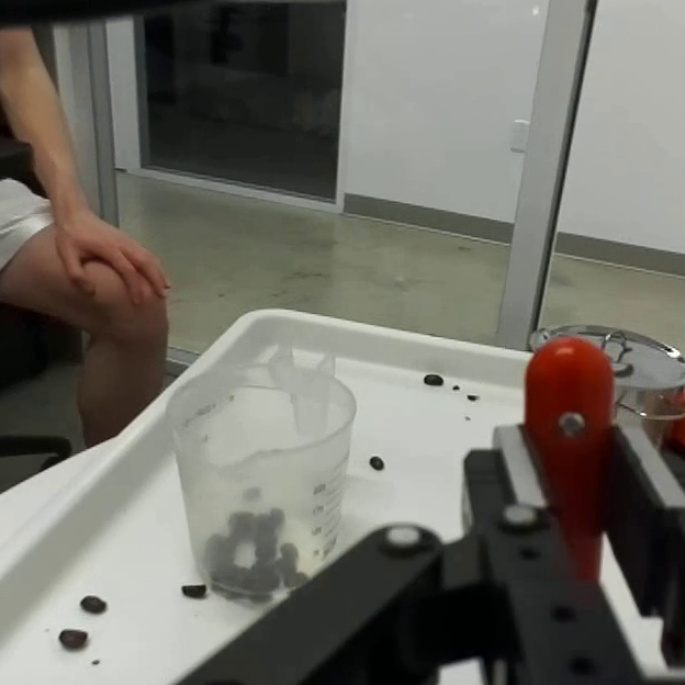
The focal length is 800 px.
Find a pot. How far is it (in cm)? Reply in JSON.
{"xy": [654, 371], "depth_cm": 46.7}
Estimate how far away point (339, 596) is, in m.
0.107
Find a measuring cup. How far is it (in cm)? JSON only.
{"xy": [259, 415], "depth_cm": 39.5}
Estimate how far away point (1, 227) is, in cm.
111.2
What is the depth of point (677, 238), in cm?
290.6
